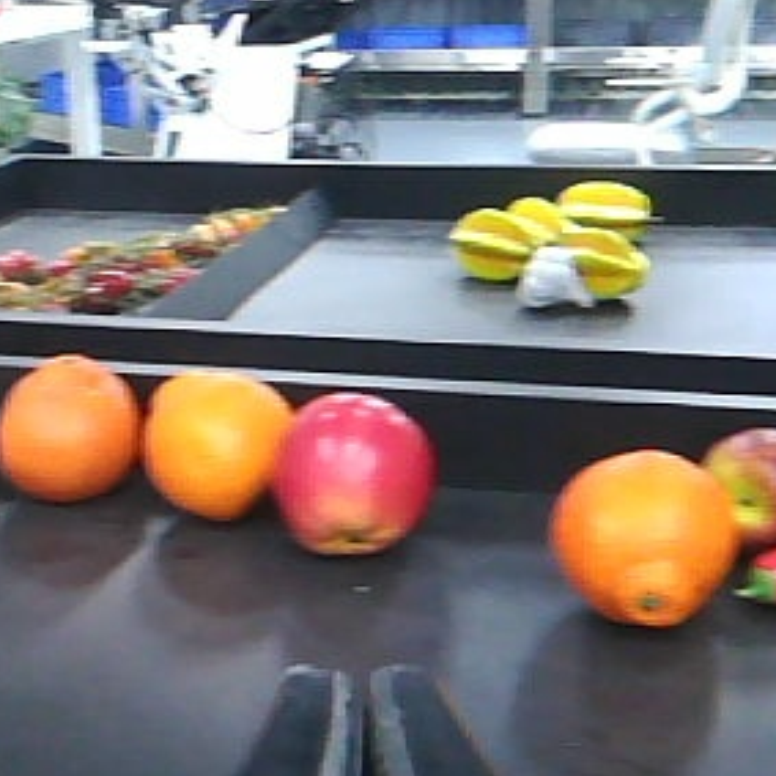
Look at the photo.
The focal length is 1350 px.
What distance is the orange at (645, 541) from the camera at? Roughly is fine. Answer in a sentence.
The depth is 0.69 m.
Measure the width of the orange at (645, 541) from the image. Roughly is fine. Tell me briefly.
Around 0.09 m across.
